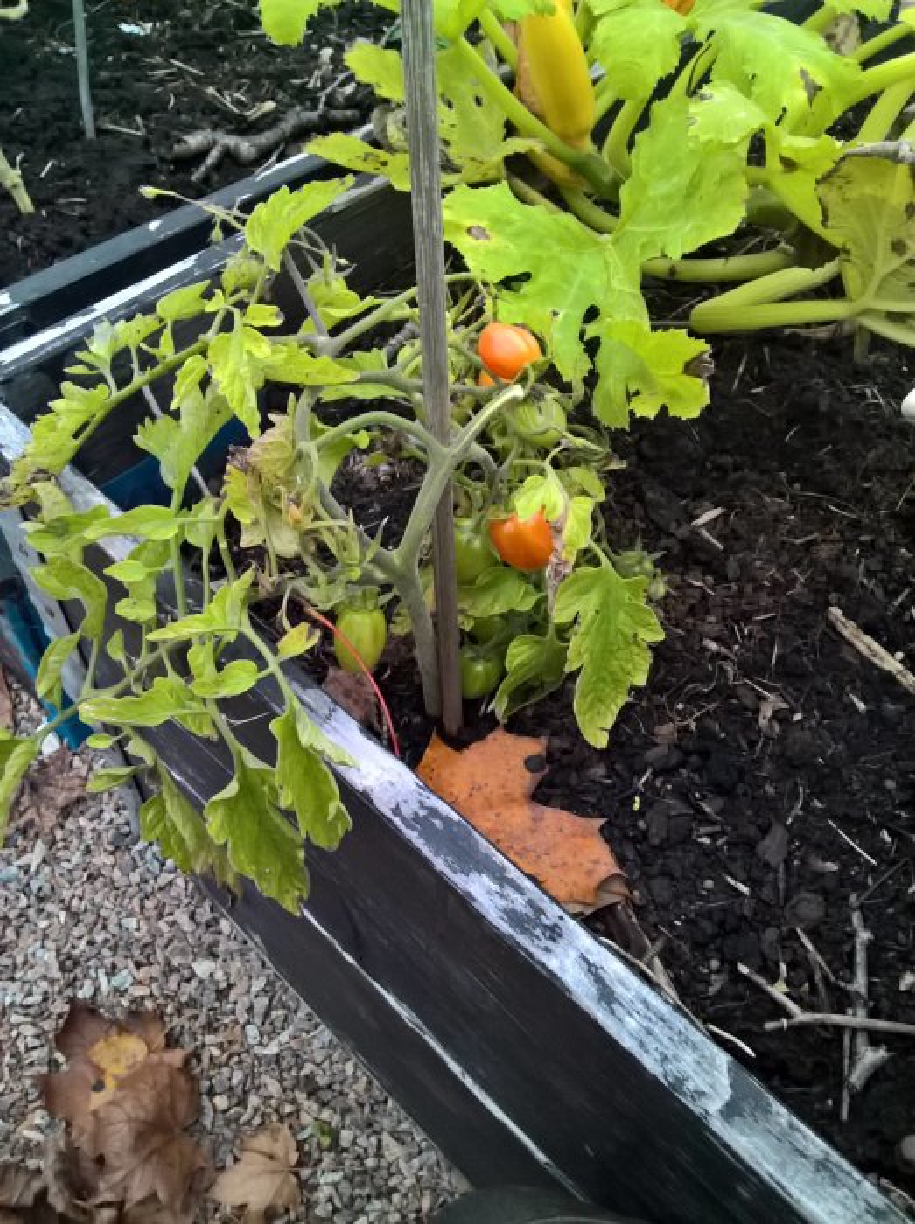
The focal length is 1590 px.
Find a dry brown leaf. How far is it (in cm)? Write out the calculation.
Position in the image: (525, 820)
Opposite edges: (434, 735), (614, 901)
Span in the image = sqrt((614 - 434)^2 + (901 - 735)^2) = 245 px
True span ≈ 14.8 cm
Distance = focal length * true span / span in the image = 1590 * 14.8 / 245 = 96.0 cm
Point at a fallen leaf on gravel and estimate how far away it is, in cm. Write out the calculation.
Position in the image: (130, 1116)
Opposite edges: (86, 1004), (167, 1223)
Span in the image = sqrt((167 - 86)^2 + (1223 - 1004)^2) = 233 px
True span ≈ 16.3 cm
Distance = focal length * true span / span in the image = 1590 * 16.3 / 233 = 111.2 cm
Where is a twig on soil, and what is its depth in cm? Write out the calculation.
Position in the image: (859, 1011)
Opposite edges: (847, 1119), (856, 897)
Span in the image = sqrt((856 - 847)^2 + (1119 - 897)^2) = 222 px
True span ≈ 12.5 cm
Distance = focal length * true span / span in the image = 1590 * 12.5 / 222 = 89.5 cm
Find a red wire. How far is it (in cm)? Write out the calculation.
Position in the image: (364, 674)
Opposite edges: (312, 607), (399, 756)
Span in the image = sqrt((399 - 312)^2 + (756 - 607)^2) = 173 px
True span ≈ 10.1 cm
Distance = focal length * true span / span in the image = 1590 * 10.1 / 173 = 92.8 cm
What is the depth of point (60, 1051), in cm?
114.7
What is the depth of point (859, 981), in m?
0.915
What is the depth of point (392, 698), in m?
1.021
